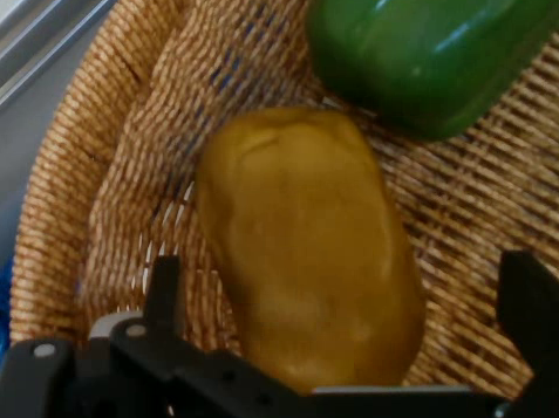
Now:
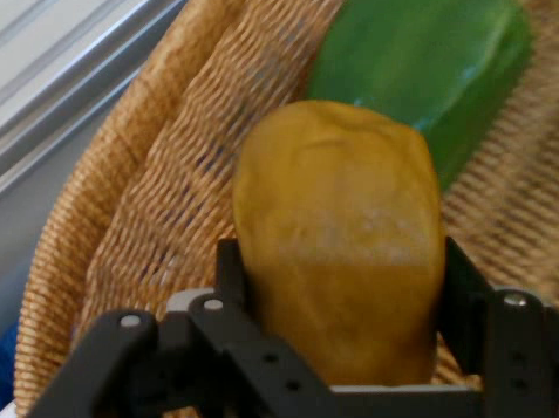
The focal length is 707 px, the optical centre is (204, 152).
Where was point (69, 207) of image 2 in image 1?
[62, 142]
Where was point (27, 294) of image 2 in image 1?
[19, 249]
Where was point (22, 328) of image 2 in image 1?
[16, 290]
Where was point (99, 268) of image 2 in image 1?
[103, 210]
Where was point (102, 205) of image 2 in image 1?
[102, 136]
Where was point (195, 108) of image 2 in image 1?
[205, 12]
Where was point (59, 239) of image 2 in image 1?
[52, 181]
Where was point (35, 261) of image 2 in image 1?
[26, 209]
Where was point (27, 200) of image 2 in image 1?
[16, 127]
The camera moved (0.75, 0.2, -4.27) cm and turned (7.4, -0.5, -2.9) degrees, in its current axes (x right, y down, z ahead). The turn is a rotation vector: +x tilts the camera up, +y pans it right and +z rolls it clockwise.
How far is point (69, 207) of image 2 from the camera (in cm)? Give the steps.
Same point in image 1: (62, 142)
Lens distortion: small
Without the rotation = (62, 142) rotated by (-7.4, 0.5, 2.9) degrees = (66, 226)
Shift in y = 226 - 207 = 19 px
Pixels from centre = 226 - 152 = 74 px
Depth = (focal length * move down - pixels from centre * move ahead) / shift = (707 * 0.2 - 74 * (-4.27)) / 19 = (141.4 - (-315.98)) / 19 = 457.38 / 19 = 24.1 cm
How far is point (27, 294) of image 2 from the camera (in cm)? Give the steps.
Same point in image 1: (19, 249)
Lens distortion: small
Without the rotation = (19, 249) rotated by (-7.4, 0.5, 2.9) degrees = (14, 334)
Shift in y = 334 - 294 = 40 px
Pixels from centre = 334 - 152 = 182 px
Depth = (focal length * move down - pixels from centre * move ahead) / shift = (707 * 0.2 - 182 * (-4.27)) / 40 = (141.4 - (-777.14)) / 40 = 918.54 / 40 = 23.0 cm
